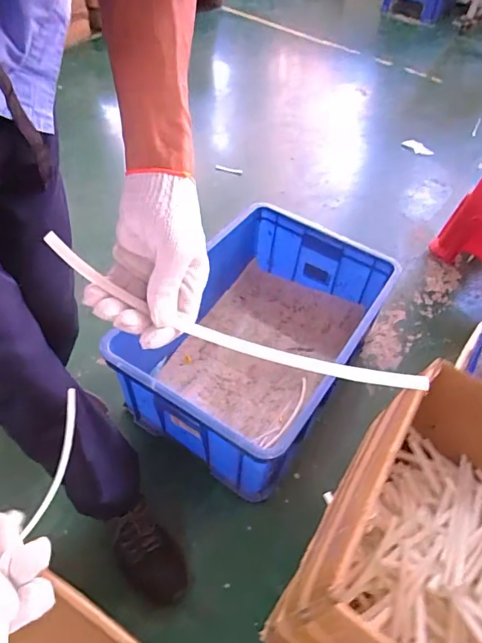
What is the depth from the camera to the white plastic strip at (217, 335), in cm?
39.7
